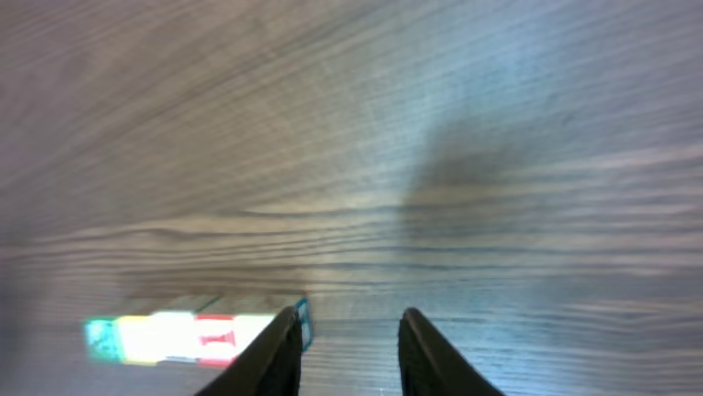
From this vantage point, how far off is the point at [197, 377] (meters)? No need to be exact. About 0.25 m
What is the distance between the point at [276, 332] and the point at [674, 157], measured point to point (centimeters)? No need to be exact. About 18 cm
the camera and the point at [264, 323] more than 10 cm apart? Yes
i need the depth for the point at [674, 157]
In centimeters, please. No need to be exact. About 15 cm
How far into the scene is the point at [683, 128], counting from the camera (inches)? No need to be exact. About 6 in
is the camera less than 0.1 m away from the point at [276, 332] Yes
